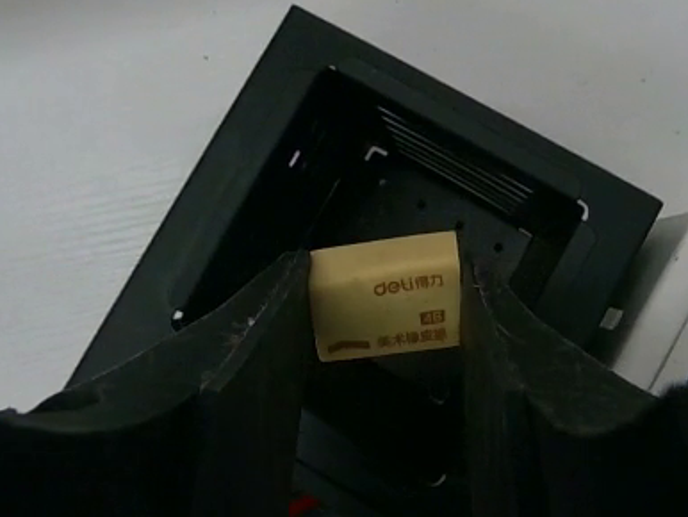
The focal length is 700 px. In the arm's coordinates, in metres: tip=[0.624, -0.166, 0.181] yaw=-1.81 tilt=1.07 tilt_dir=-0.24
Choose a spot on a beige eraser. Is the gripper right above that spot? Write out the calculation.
Beige eraser: at (384, 296)
Where the gripper would land: (384, 271)
Offset right in the image ≈ -0.001 m
Offset up in the image ≈ -0.006 m
Image right, in the arm's axes = (cos(yaw), sin(yaw)) = (cos(-1.81), sin(-1.81)) = (-0.237, -0.972)
Image up, in the arm's axes = (-sin(yaw), cos(yaw)) = (0.972, -0.237)
Move = offset right * image right + offset up * image up = -0.001 * (-0.237, -0.972) + (-0.006) * (0.972, -0.237) = (-0.006, 0.002) m
Target = tip + move = (0.624, -0.166) + (-0.006, 0.002) = (0.618, -0.164) m
Distance to move = sqrt((-0.006)^2 + 0.002^2) = 0.006 m
Lined up (within 0.02 m)? 0.006 < 0.02, so yes
